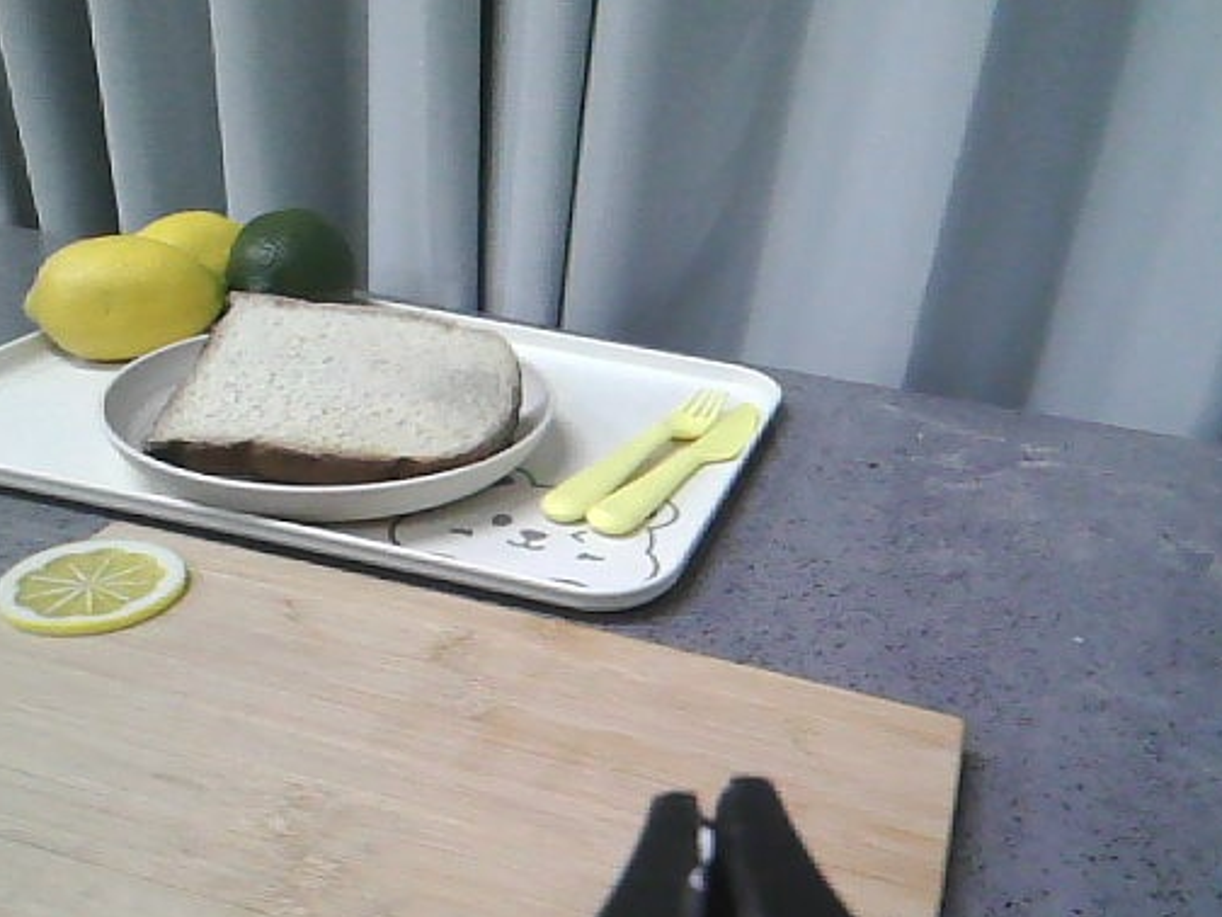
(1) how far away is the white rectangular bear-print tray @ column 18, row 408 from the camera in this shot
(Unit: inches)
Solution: 22in.
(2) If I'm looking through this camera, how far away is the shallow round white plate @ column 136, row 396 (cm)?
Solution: 55cm.
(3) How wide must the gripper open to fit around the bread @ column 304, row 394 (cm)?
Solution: 14cm.
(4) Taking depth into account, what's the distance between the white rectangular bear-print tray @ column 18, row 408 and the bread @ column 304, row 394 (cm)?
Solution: 17cm.
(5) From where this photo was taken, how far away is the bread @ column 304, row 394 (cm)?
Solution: 51cm.
